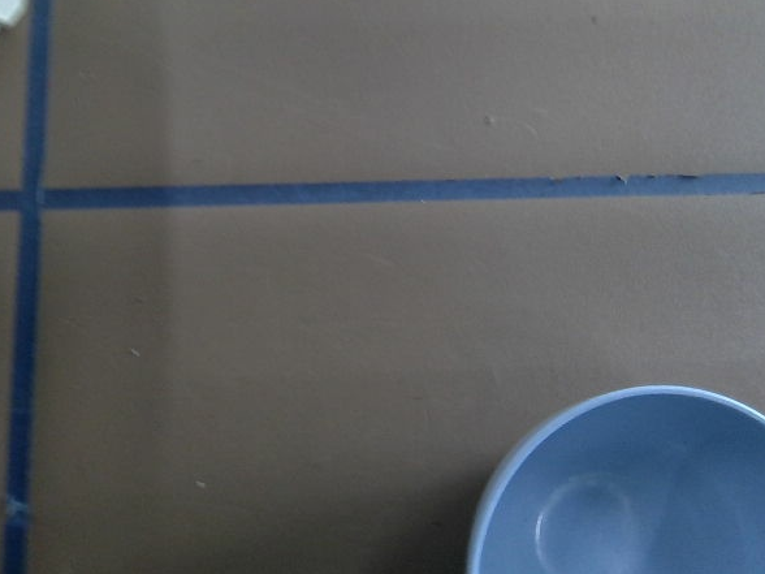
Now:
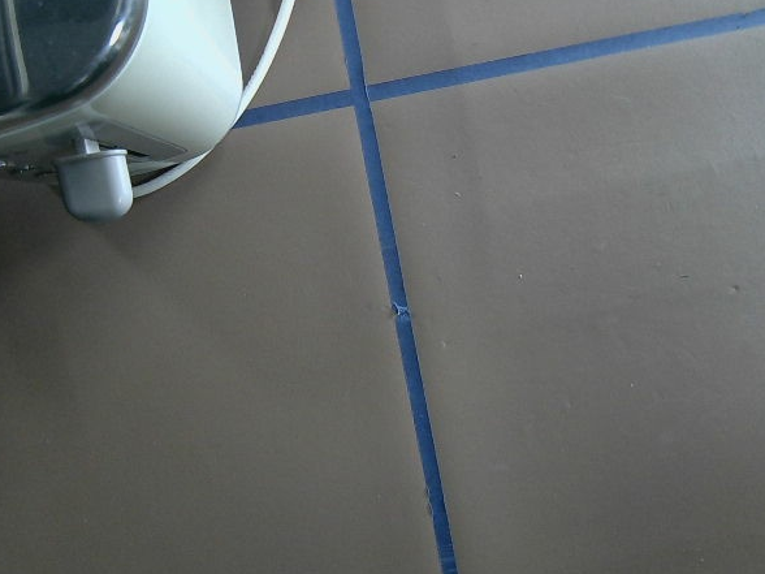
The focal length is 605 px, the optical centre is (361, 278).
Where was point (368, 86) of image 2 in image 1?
[44, 190]
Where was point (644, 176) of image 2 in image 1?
[397, 370]
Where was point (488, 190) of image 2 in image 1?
[178, 354]
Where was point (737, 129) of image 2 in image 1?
[530, 326]
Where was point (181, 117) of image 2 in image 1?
out of view
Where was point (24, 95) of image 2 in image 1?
out of view
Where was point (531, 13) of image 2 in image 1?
[276, 135]
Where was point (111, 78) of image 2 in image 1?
out of view
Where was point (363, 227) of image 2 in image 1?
out of view
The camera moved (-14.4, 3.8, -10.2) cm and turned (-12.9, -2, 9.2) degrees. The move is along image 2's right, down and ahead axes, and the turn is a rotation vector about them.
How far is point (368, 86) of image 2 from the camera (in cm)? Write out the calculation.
Match in image 1: (44, 190)
Lens distortion: small
With the camera's turn undone = (44, 190) rotated by (12.9, 2, -9.2) degrees = (34, 101)
Parallax in x = 34 − 368 = -334 px
Pixels from centre = 34 − 361 = -327 px
Depth = (focal length × move right − pixels from centre × move ahead) ÷ parallax = (605 × (-14.4) − (-327) × (-10.2)) ÷ (-334) = (-8712 − 3335.4) ÷ (-334) = -12047.4 ÷ (-334) = 36.1 cm
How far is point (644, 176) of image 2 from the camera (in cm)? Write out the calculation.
Match in image 1: (397, 370)
Lens distortion: small
With the camera's turn undone = (397, 370) rotated by (12.9, 2, -9.2) degrees = (421, 225)
Parallax in x = 421 − 644 = -223 px
Pixels from centre = 421 − 361 = 60 px
Depth = (focal length × move right − pixels from centre × move ahead) ÷ parallax = (605 × (-14.4) − 60 × (-10.2)) ÷ (-223) = (-8712 − (-612)) ÷ (-223) = -8100 ÷ (-223) = 36.3 cm
